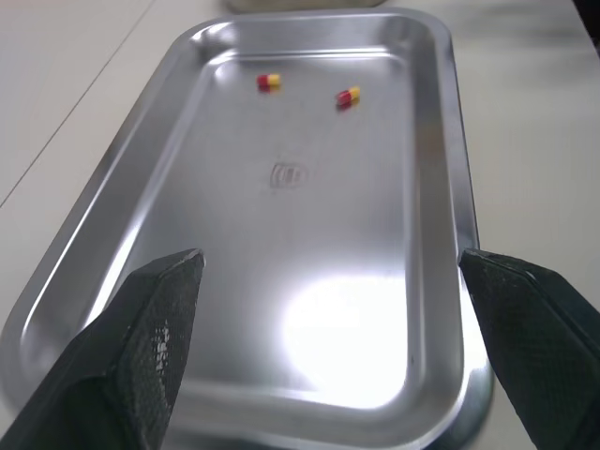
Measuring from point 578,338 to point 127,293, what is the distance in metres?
0.078

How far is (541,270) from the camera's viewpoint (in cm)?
7.5

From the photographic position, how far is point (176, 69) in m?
0.288

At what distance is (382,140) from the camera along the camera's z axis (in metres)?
0.242

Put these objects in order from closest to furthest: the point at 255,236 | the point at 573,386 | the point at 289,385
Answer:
the point at 573,386 → the point at 289,385 → the point at 255,236

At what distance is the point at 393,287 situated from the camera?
0.601 feet

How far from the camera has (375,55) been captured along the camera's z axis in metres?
0.290

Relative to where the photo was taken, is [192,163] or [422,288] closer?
[422,288]

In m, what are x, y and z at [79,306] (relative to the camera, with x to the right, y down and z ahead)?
(-0.117, 0.043, 0.193)

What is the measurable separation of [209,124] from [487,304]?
0.235 m

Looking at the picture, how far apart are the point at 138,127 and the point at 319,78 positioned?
0.137m

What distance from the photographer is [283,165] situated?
0.787 ft

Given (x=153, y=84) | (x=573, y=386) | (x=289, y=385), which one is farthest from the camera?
(x=153, y=84)

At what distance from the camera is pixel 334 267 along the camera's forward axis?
19.4 centimetres

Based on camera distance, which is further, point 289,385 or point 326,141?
point 326,141

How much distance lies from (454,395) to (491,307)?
70 mm

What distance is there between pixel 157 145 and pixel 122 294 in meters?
0.213

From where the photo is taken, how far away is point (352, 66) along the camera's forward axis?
0.945 feet

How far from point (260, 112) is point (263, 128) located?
0.060ft

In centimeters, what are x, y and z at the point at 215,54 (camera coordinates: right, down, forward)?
(-7.3, -14.4, 31.1)

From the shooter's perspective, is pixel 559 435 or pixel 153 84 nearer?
pixel 559 435

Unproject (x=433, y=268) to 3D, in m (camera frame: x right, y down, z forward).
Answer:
(0.061, 0.020, 0.173)

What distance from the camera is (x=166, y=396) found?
69mm
